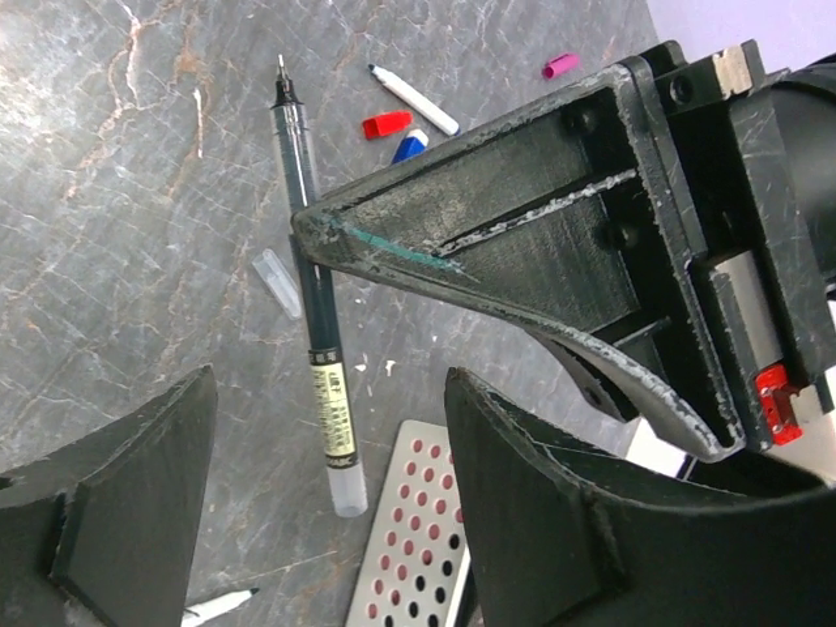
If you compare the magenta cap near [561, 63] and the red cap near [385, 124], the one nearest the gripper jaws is the red cap.
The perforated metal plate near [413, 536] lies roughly 22.6 cm from the fingertips.
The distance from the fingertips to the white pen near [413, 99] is 27.1 cm.
